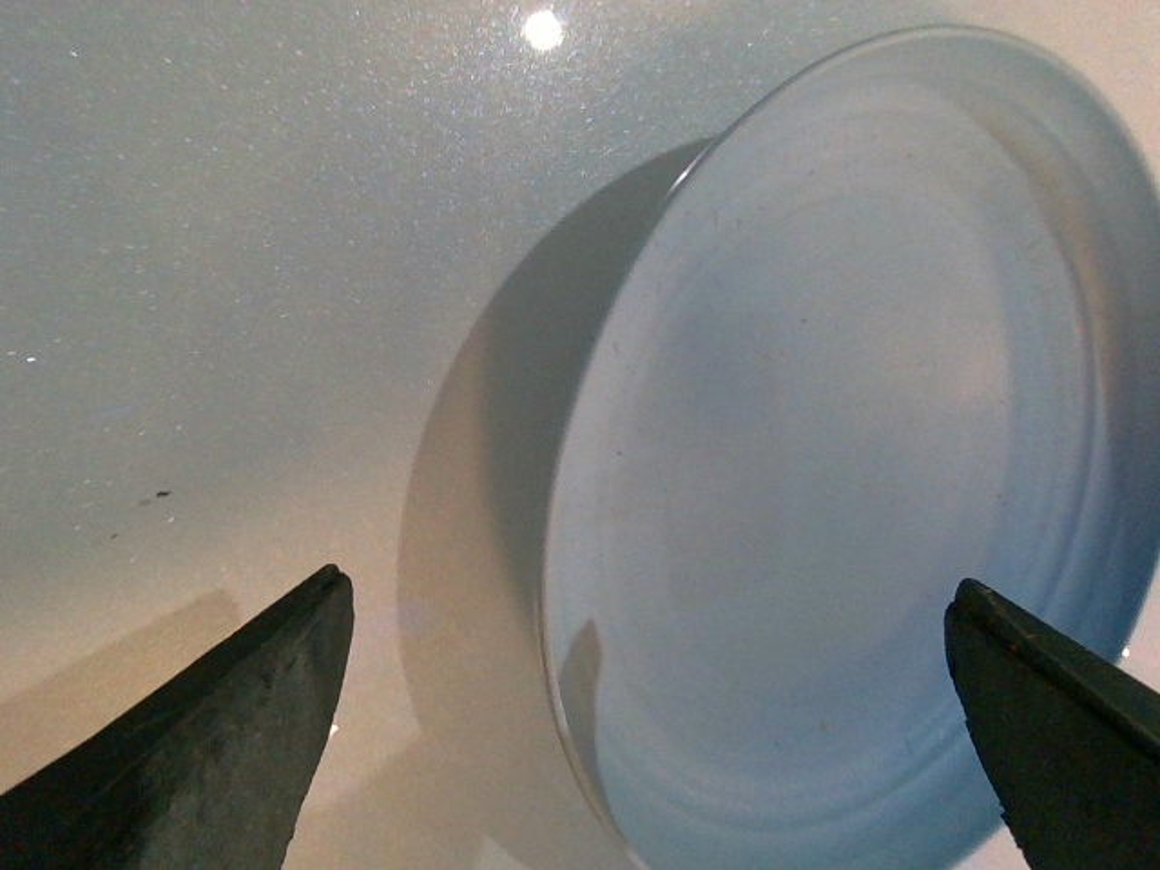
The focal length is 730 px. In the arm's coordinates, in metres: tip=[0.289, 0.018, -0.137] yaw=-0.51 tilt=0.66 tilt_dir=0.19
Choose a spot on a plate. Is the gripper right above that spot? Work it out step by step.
Plate: at (872, 385)
Where the gripper would land: (496, 526)
Gap right in the picture: about 0.094 m
Gap up in the picture: about 0.029 m
Picture right, in the arm's axes = (cos(yaw), sin(yaw)) = (cos(-0.51), sin(-0.51)) = (0.873, -0.488)
Picture up, in the arm's axes = (-sin(yaw), cos(yaw)) = (0.488, 0.873)
Move = gap right * picture right + gap up * picture up = 0.094 * (0.873, -0.488) + 0.029 * (0.488, 0.873) = (0.096, -0.021) m
New position = tip + move = (0.289, 0.018) + (0.096, -0.021) = (0.385, -0.003) m
Distance to move = sqrt(0.096^2 + (-0.021)^2) = 0.098 m
Lined up (within 0.02 m)? 0.098 >= 0.02, so no
